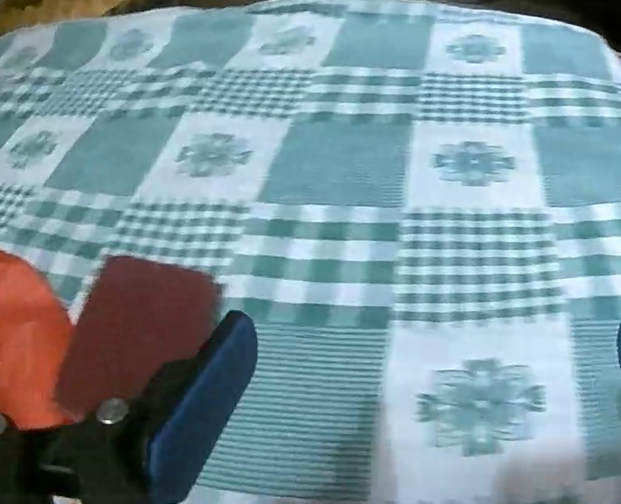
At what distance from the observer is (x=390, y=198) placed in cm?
25.3

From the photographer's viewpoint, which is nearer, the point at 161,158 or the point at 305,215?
the point at 305,215

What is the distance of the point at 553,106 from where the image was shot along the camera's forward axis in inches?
11.53

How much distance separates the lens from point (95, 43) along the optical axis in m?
0.41

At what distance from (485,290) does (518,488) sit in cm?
9.3

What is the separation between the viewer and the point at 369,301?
21.2 centimetres

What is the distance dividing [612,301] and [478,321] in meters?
0.07

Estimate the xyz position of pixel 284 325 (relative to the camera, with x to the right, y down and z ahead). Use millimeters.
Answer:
(-12, 32, 209)

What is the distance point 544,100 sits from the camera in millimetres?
299

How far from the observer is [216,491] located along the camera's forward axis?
6.43 inches

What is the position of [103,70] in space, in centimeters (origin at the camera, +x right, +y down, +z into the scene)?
(-19.5, -15.0, 38.3)

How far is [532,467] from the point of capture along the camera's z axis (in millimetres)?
152

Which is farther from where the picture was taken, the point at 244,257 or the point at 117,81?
the point at 117,81

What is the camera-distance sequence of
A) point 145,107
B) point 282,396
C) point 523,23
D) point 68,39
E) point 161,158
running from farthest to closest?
point 68,39
point 523,23
point 145,107
point 161,158
point 282,396

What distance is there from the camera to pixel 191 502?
16.2 cm

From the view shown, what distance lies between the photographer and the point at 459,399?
17.6 centimetres

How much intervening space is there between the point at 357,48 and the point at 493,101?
12.5 cm

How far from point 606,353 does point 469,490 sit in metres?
0.09

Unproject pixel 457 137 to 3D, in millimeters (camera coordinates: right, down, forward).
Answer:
(91, -71, 282)

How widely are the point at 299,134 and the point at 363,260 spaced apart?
0.11 meters

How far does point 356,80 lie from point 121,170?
0.18m

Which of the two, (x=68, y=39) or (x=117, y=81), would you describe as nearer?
(x=117, y=81)

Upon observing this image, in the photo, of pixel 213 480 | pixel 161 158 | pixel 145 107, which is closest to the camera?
pixel 213 480
